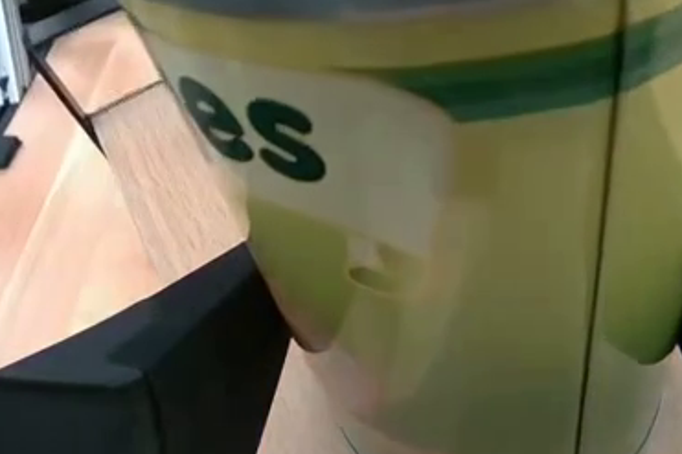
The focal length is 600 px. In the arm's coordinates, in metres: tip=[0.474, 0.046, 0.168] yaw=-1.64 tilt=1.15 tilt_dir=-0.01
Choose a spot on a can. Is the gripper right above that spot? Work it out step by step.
Can: pixel (451, 17)
Spot straight below the gripper: below the picture
Gap right in the picture ≈ 0.000 m
Gap up in the picture ≈ -0.025 m (as if seen from straight overhead; perspective puts the point's pixel above the landing spot)
Picture right, in the arm's axes = (cos(yaw), sin(yaw)) = (cos(-1.64), sin(-1.64)) = (-0.069, -0.998)
Picture up, in the arm's axes = (-sin(yaw), cos(yaw)) = (0.998, -0.069)
Move = gap right × picture right + gap up × picture up = 0.000 × (-0.069, -0.998) + (-0.025) × (0.998, -0.069) = (-0.025, 0.002) m
New position = tip + move = (0.474, 0.046) + (-0.025, 0.002) = (0.449, 0.048) m
Length of the move = √((-0.025)² + 0.002²) = 0.025 m
Lined up (within 0.02 m)? 0.025 ≥ 0.02, so no
